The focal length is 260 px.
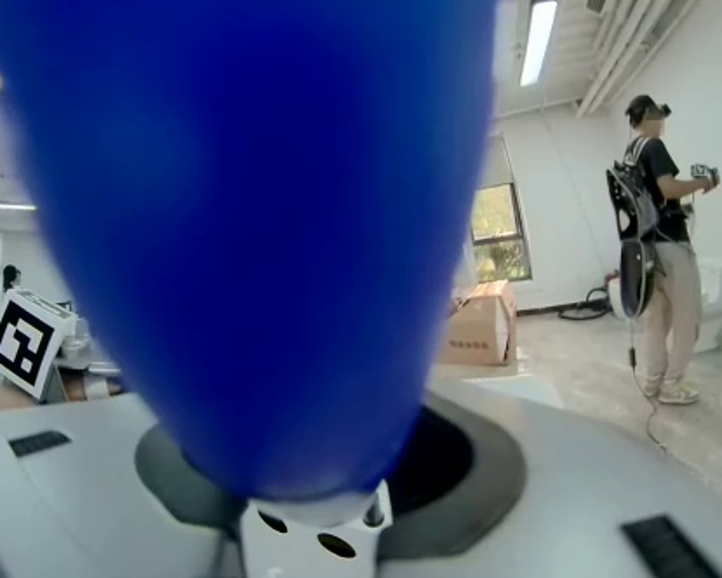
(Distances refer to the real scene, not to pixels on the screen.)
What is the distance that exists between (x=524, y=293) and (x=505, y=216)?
1.114 metres

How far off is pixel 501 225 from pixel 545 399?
10.813ft

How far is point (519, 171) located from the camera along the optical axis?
317.5 cm

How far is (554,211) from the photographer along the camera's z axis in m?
3.059

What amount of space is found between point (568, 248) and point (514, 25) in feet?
9.042

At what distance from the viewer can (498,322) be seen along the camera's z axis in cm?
215.0

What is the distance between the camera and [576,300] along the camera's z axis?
3.104m

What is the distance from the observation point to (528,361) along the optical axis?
2247mm

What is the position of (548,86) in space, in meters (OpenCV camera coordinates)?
(2.529, -2.443, 2.387)

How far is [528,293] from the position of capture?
135.22 inches

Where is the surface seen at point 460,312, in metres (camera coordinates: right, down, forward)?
(0.900, 0.229, 2.377)

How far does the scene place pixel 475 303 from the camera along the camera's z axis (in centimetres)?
227.7

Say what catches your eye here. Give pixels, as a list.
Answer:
- blue bottle (244, 136)

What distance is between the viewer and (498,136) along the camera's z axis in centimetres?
322.3

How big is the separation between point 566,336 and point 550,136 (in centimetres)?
261.9
